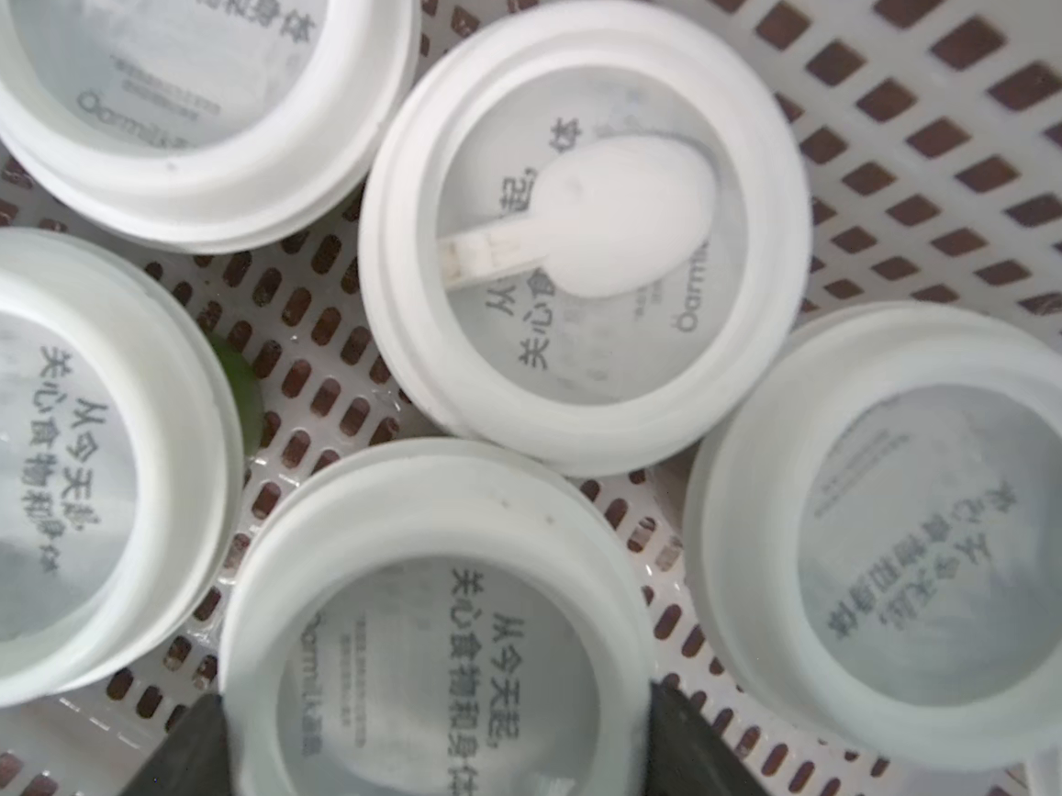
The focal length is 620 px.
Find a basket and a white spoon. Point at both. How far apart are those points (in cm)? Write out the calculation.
Basket: at (1052, 65), depth ≈ 8.6 cm
White spoon: at (618, 218), depth ≈ 9.8 cm
Offset in the image plane ≈ 6.0 cm
Depth offset = 9.8 - 8.6 = 1.2 cm
Straight-line distance = √(offset in the image plane² + depth offset²) = √(6.0² + 1.2²) = 6.1 cm
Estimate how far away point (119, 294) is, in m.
0.10
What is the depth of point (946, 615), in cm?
10.3
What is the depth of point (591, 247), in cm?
9.9
